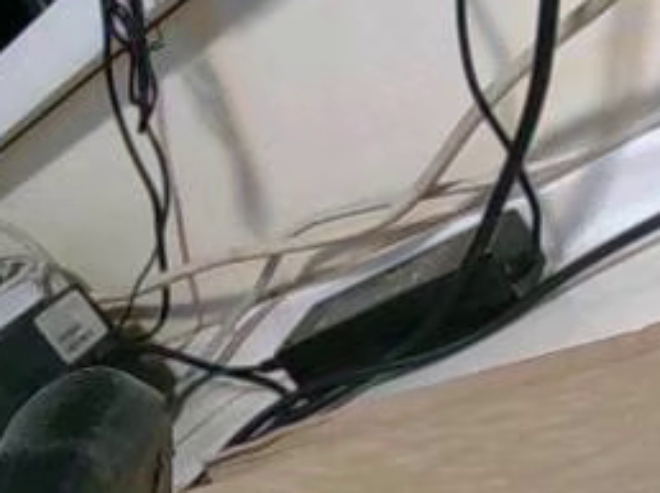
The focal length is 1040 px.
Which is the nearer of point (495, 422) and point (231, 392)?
point (495, 422)

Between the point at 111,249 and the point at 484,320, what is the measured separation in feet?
0.999

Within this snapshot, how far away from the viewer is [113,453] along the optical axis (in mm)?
81

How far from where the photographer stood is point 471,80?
43.7cm

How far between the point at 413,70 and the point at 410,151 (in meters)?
0.043

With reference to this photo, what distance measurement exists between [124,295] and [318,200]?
0.562 feet

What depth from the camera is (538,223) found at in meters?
0.452

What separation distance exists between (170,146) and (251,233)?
2.74 inches

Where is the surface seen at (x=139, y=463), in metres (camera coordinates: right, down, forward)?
(-0.016, 0.018, 0.085)

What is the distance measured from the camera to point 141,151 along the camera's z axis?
2.040 ft

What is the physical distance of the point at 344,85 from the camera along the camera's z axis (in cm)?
52.2

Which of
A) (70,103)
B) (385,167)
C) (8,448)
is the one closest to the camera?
(8,448)

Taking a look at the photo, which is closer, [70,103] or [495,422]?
[495,422]

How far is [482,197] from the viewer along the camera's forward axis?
0.490 meters

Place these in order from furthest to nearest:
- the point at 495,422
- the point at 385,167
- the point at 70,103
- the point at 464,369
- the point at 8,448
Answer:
the point at 70,103 > the point at 385,167 > the point at 464,369 > the point at 495,422 > the point at 8,448

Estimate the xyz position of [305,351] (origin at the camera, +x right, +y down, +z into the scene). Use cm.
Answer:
(-1.2, 5.4, 51.7)

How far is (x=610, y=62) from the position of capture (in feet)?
1.461

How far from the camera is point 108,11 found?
20.58 inches

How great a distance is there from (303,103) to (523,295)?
165mm

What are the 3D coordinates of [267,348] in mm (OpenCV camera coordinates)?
(-36, 59, 582)

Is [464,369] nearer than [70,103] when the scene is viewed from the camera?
Yes

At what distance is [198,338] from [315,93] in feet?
0.620

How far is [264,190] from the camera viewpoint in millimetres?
581
